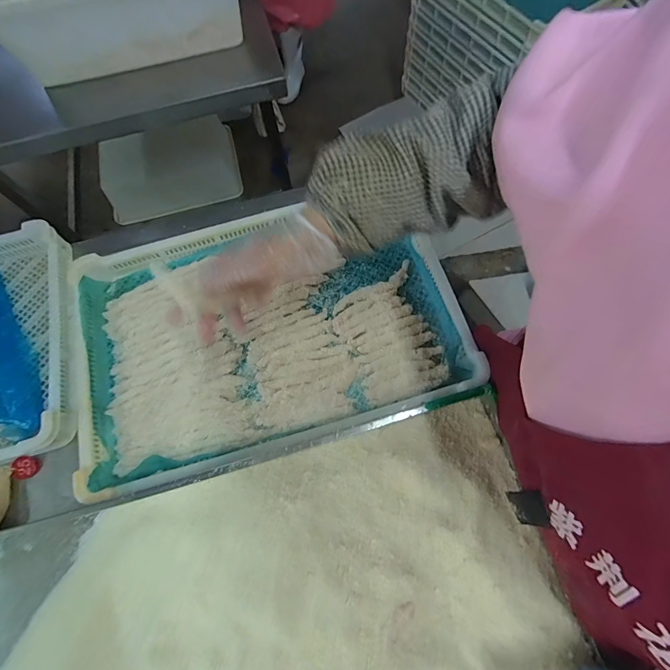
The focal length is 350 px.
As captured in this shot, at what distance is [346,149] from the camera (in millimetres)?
338

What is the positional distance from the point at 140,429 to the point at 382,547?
0.38 meters

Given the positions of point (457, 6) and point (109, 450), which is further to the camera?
point (457, 6)

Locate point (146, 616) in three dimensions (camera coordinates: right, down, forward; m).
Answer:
(-0.235, 0.351, 0.442)

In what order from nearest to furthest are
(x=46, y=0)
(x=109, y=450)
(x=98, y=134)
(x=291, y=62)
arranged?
(x=109, y=450), (x=46, y=0), (x=98, y=134), (x=291, y=62)

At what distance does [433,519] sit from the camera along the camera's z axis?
1.429 ft

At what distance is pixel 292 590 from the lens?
0.40 metres

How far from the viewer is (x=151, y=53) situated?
73.7 centimetres

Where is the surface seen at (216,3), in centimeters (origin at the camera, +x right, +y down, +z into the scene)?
(-23.2, -64.8, 69.3)

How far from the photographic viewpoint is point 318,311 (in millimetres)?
591

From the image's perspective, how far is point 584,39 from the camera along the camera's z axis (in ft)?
0.81

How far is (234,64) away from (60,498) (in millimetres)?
904

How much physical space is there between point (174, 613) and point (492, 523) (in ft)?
1.32

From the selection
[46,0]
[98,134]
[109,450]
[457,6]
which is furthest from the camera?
[457,6]

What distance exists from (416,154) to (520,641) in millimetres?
531

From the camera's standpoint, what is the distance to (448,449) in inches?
18.54

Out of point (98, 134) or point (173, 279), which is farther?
point (98, 134)

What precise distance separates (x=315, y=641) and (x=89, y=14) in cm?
104.5

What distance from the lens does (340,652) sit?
1.269 feet

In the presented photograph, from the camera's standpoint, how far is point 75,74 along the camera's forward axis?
725mm

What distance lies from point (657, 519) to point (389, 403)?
347mm

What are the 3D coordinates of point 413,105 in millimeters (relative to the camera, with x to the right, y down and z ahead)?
(389, -1138, 1756)

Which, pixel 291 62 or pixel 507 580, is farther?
pixel 291 62
